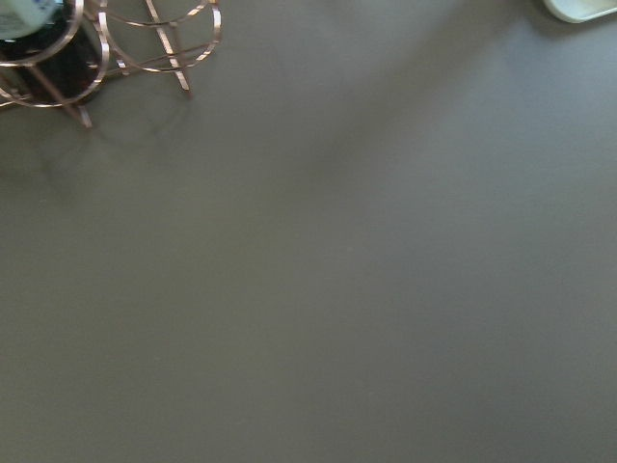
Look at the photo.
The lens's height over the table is 0.313 m.
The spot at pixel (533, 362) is 0.000 m above the table.
